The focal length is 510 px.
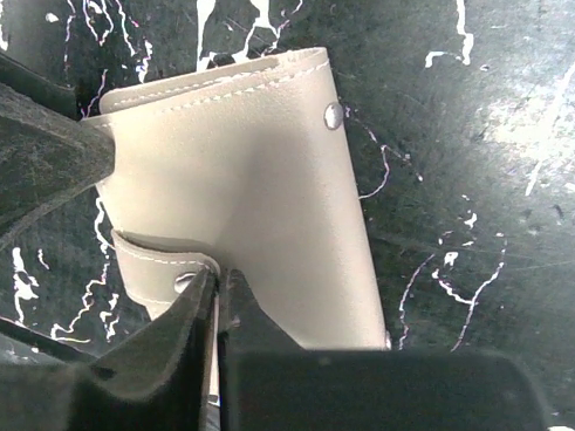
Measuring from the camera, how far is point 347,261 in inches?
5.56

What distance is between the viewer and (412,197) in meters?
0.15

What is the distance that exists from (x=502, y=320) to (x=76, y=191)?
0.431ft

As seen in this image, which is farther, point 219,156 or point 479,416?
point 219,156

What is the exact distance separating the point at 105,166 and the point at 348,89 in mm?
70

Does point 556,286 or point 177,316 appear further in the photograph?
point 556,286

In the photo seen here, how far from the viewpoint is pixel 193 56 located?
0.14 m

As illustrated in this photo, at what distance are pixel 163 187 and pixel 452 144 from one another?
0.08m

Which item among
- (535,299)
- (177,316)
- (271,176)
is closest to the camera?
(177,316)

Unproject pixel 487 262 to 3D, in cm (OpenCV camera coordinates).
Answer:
(5.7, 1.4, 15.2)

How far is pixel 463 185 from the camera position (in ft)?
0.47

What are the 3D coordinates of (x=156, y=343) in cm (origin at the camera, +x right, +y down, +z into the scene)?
(-2.3, 2.2, 8.6)

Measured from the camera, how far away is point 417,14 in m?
0.12

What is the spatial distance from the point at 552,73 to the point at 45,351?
221mm

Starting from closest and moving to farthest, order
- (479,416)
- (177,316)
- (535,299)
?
(479,416) → (177,316) → (535,299)

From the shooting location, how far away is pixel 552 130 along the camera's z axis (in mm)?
130

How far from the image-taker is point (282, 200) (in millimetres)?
134

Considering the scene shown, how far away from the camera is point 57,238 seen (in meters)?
0.18

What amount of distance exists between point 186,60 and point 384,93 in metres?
0.06

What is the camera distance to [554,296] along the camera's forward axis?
0.15 metres

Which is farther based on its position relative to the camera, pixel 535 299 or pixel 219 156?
pixel 535 299

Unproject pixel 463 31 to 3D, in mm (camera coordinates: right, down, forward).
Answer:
(41, -44, 124)
